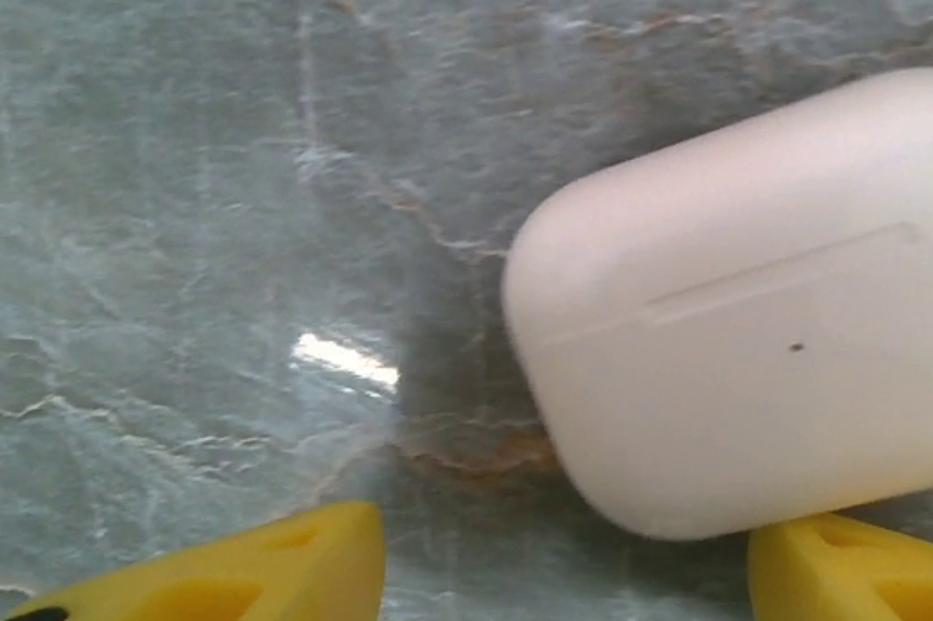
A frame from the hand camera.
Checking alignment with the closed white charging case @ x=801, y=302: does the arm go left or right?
Right

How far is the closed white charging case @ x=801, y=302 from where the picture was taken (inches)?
Roughly 2.7 inches

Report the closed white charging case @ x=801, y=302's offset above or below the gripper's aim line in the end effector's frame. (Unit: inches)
1.6 inches up

